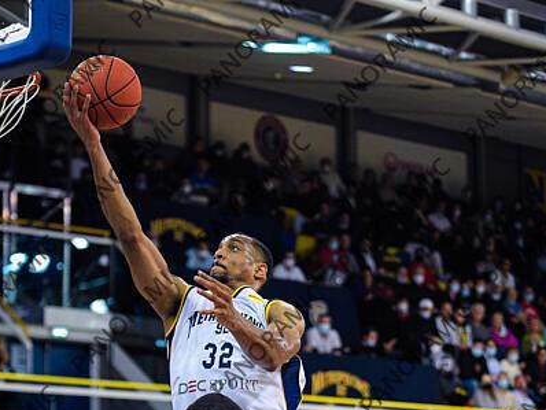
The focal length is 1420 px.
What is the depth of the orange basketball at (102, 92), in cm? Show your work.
Edges: (92, 56), (126, 123)
Actual span ≈ 30.4 cm
Apparent span = √((126 - 92)² + (123 - 56)²) = 75 px
Depth = focal length · actual span / apparent span = 1420 · 30.4 / 75 = 575.6 cm
